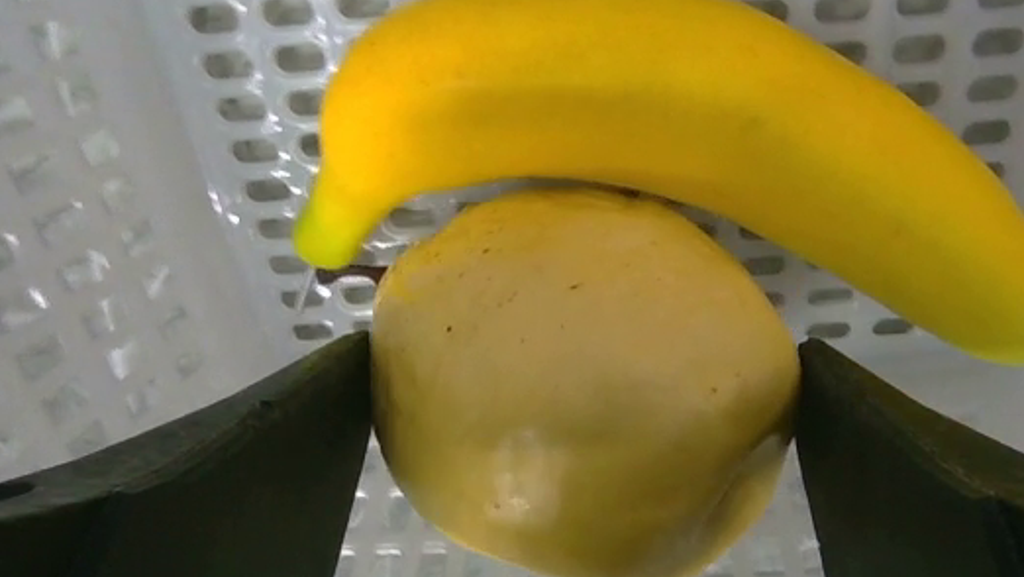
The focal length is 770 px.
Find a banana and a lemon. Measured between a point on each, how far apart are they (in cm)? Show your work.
Banana: pixel (691, 108), depth ≈ 12.5 cm
Lemon: pixel (571, 464), depth ≈ 11.4 cm
Gap in the image plane ≈ 5.8 cm
Depth gap = 12.5 − 11.4 = 1.1 cm
Straight-line distance = √(gap in the image plane² + depth gap²) = √(5.8² + 1.1²) = 5.9 cm
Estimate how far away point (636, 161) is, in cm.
13.2
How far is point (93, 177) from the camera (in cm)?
14.9
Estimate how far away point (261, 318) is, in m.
0.187
